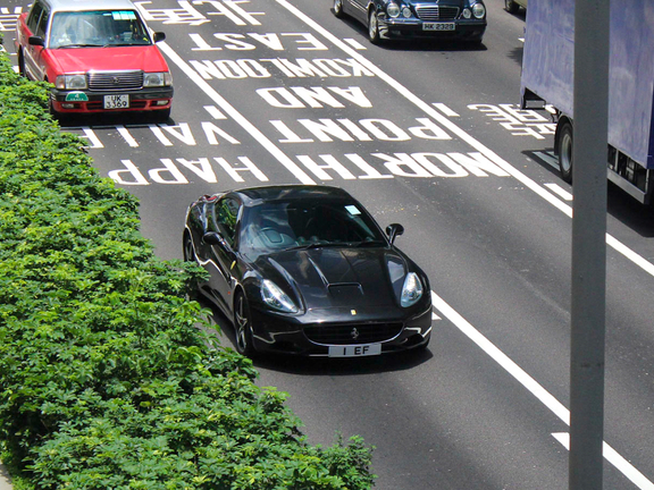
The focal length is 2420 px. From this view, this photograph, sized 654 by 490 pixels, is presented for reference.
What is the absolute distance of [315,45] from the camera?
2180 inches

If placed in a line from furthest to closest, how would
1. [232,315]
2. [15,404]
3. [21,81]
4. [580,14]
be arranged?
[21,81]
[232,315]
[15,404]
[580,14]

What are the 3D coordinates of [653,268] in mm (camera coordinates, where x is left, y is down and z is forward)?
(-4244, 303, 31486)

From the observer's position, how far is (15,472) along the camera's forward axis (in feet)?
47.9

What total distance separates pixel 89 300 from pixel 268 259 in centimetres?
832

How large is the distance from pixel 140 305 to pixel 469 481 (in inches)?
192

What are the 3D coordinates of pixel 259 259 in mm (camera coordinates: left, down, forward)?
(705, 148, 25265)

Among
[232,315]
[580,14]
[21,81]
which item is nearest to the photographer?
[580,14]

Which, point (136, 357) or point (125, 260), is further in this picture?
point (125, 260)

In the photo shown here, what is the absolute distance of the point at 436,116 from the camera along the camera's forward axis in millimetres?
45657

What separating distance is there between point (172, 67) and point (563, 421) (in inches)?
1205

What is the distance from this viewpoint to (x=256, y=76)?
50.5 meters

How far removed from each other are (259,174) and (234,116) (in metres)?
7.06

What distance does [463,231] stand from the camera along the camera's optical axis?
33.6 metres

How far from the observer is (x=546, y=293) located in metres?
29.0

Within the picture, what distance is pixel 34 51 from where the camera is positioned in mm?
44529

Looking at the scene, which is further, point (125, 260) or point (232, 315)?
point (232, 315)

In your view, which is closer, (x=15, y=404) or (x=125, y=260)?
(x=15, y=404)

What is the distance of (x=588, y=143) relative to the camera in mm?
12032

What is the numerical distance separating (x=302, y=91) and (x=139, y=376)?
3405 centimetres

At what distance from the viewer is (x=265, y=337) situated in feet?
78.7

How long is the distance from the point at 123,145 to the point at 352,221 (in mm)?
15304

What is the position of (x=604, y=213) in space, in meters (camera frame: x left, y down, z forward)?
(-1.39, -0.16, 12.13)
